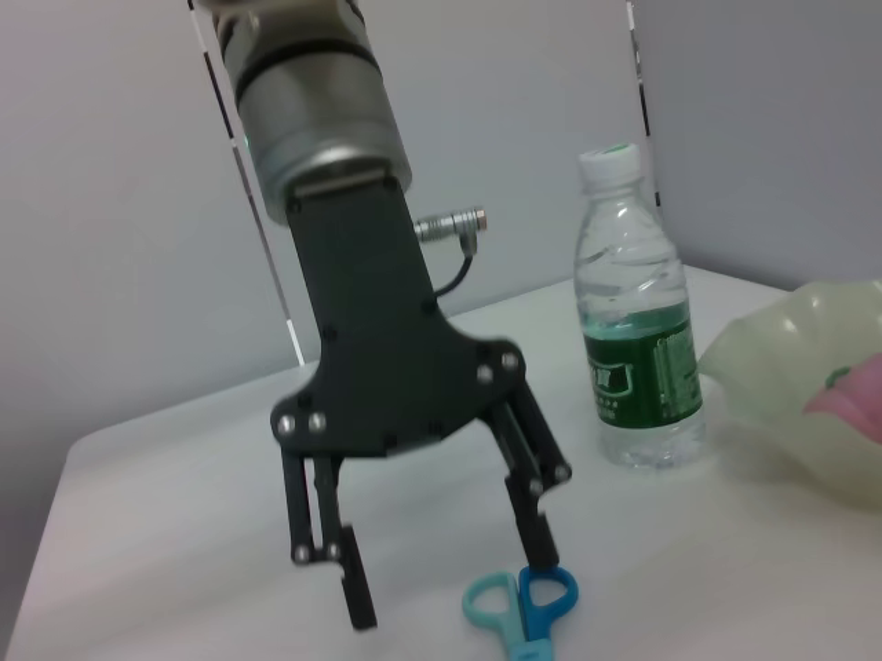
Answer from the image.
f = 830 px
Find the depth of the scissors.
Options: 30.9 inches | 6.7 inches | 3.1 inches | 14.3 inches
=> 14.3 inches
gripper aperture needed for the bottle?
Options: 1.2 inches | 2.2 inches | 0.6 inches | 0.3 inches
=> 2.2 inches
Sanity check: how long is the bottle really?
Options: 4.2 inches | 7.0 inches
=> 7.0 inches
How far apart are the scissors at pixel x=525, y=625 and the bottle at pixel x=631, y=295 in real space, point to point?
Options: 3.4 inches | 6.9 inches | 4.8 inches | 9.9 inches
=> 6.9 inches
